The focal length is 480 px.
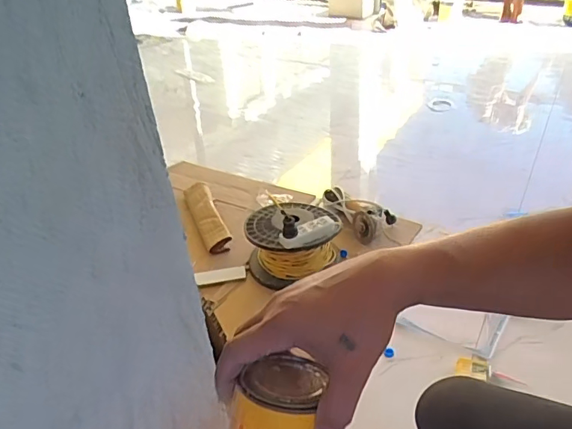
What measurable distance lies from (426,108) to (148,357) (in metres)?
1.946

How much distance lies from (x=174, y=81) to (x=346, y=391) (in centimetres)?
237.8

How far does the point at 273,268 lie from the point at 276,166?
2.137 feet

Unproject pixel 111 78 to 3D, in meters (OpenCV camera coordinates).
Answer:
(-0.143, -0.112, 0.413)

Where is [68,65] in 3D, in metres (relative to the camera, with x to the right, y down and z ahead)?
(-0.163, -0.113, 0.382)

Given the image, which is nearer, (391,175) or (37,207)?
(37,207)

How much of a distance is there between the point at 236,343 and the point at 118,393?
23.1 cm

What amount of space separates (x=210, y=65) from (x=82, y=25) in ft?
8.059

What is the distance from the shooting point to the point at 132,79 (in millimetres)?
430

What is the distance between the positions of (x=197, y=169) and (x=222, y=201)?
0.200 meters

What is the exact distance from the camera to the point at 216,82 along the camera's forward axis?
2.533 m

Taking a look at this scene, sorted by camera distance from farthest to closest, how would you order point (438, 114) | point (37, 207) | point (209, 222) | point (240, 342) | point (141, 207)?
1. point (438, 114)
2. point (209, 222)
3. point (141, 207)
4. point (37, 207)
5. point (240, 342)

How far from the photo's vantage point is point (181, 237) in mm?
528

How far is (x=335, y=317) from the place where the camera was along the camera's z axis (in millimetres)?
350

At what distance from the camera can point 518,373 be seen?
39.23 inches

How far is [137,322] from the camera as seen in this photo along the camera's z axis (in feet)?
1.674

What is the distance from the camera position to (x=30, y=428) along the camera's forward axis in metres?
0.437

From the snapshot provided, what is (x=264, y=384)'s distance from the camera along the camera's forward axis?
1.193 feet

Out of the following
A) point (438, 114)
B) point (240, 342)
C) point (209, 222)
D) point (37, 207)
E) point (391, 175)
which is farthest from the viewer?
point (438, 114)

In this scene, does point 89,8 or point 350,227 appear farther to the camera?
point 350,227

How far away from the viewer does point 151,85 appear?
2.351 metres

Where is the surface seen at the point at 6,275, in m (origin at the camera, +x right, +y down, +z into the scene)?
(-0.207, 0.046, 0.382)
